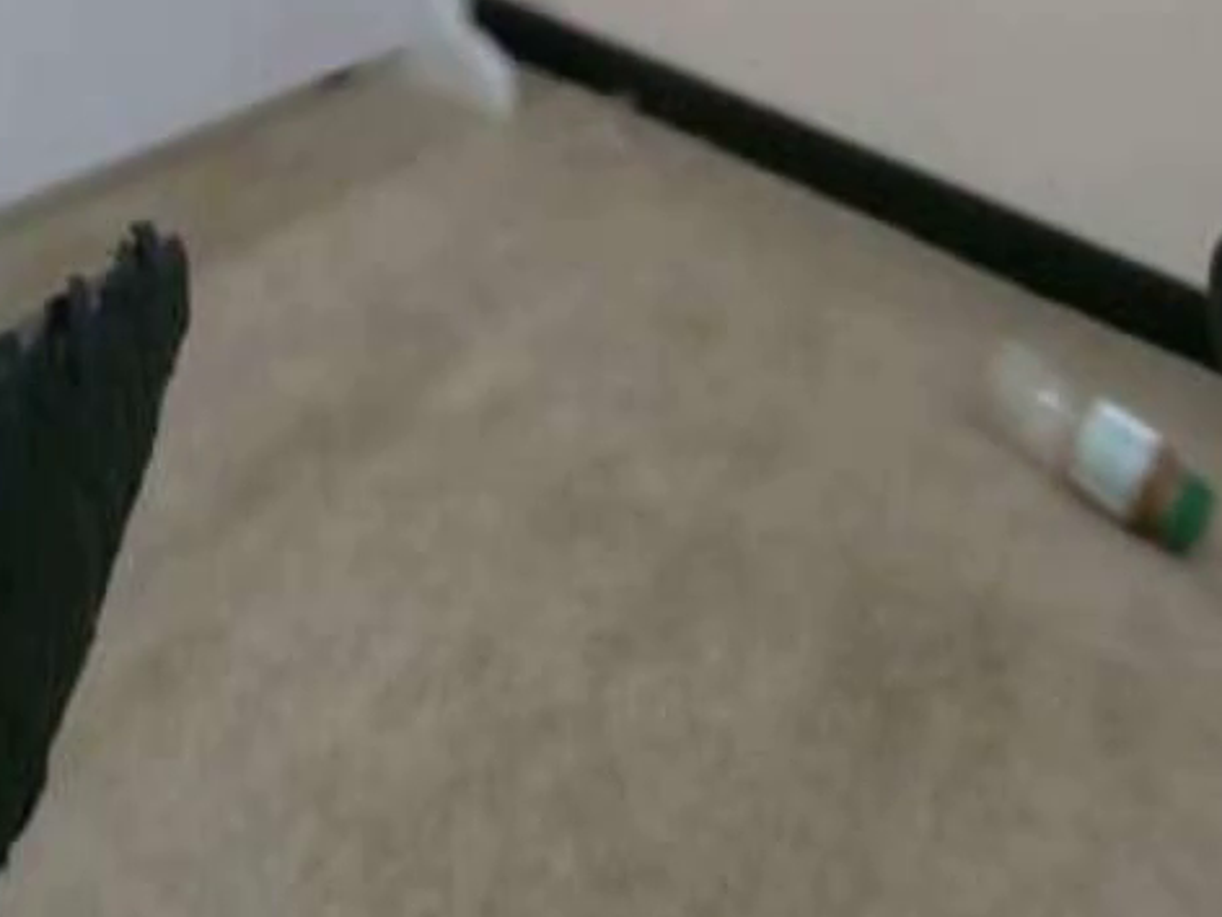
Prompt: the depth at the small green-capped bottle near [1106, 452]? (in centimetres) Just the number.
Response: 86.6

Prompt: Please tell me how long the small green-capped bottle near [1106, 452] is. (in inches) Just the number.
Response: 7.4

